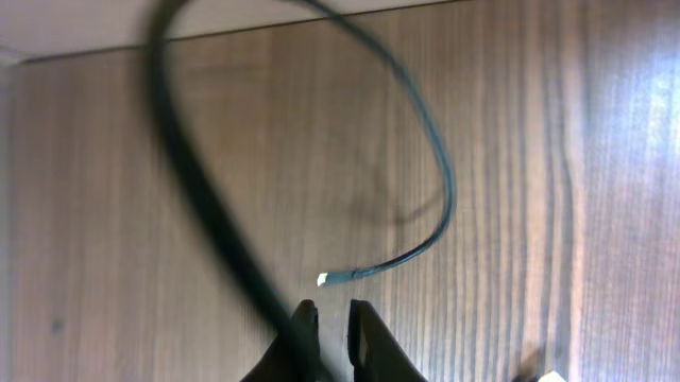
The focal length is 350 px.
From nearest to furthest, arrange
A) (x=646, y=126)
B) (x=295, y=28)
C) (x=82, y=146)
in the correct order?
1. (x=646, y=126)
2. (x=295, y=28)
3. (x=82, y=146)

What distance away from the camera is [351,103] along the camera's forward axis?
12.14 inches

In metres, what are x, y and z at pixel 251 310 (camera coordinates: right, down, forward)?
(-0.085, 0.120, 0.344)

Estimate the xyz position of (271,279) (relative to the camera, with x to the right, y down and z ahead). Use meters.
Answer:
(-0.063, 0.087, 0.336)

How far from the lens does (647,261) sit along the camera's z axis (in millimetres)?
239

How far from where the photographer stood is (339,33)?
0.311 m

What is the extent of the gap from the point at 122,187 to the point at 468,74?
38.6 centimetres

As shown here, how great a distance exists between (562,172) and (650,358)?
14.1 cm

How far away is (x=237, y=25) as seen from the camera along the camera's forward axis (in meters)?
0.336

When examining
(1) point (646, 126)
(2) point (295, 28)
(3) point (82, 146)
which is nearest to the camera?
(1) point (646, 126)

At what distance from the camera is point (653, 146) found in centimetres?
23.7

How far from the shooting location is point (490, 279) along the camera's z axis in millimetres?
272

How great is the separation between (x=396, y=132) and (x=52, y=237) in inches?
17.88

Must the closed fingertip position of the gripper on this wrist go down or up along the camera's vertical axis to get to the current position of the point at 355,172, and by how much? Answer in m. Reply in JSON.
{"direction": "up", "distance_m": 0.051}

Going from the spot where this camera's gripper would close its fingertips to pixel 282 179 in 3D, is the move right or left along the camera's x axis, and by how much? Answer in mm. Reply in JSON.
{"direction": "left", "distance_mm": 52}

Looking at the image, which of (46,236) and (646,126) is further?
(46,236)

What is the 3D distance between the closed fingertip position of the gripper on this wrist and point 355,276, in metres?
0.218

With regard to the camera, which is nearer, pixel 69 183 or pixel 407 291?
pixel 407 291

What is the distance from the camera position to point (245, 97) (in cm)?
34.3

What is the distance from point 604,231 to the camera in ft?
0.811

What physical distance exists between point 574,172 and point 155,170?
39.9 centimetres

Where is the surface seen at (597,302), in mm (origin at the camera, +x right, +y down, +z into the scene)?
(191, 82, 249)

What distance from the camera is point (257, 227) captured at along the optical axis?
13.39 inches

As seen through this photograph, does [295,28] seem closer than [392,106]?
No

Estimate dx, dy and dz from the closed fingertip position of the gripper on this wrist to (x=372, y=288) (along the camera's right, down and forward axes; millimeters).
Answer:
(32, 51, 209)

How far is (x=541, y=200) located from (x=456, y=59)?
0.423 feet

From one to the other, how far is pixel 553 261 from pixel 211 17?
0.359 meters
